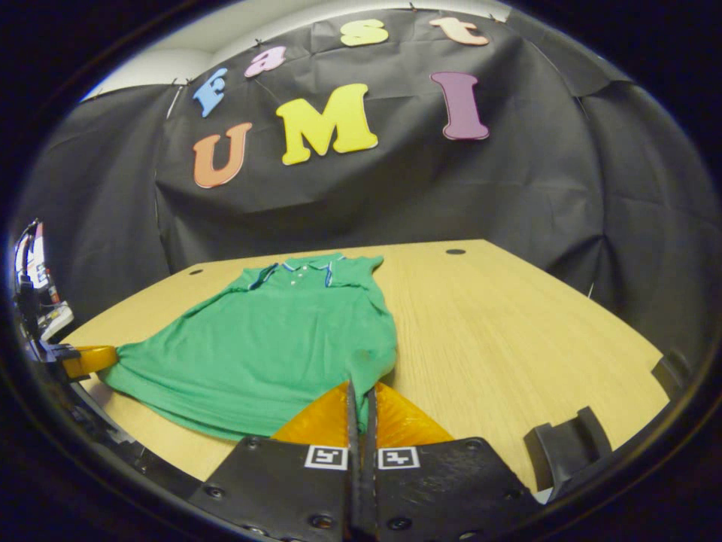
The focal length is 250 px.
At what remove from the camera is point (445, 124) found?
22.67 inches

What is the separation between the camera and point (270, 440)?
63mm

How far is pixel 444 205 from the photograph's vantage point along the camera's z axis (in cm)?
71.2

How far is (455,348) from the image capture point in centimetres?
23.5

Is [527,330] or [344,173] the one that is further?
[344,173]

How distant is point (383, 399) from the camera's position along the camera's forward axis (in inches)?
4.51

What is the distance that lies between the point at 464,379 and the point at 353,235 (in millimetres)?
687

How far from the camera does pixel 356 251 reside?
2.399 ft

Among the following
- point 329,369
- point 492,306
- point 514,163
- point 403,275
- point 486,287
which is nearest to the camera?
point 329,369

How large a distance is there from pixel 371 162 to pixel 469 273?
19.64 inches

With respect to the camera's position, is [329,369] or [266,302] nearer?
[329,369]

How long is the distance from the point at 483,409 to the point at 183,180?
4.106ft

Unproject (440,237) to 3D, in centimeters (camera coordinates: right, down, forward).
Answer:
(26.3, -12.7, 75.8)

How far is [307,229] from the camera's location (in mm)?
828

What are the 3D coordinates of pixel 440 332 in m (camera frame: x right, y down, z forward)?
(0.096, 0.084, 0.271)

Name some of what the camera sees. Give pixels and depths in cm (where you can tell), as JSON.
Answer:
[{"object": "dark bracket", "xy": [562, 448]}, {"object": "green polo shirt", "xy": [273, 342], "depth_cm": 29.1}, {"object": "table", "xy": [521, 330], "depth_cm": 23.8}]

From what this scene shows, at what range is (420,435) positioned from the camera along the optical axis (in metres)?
0.077

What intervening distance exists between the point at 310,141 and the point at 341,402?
0.847 meters
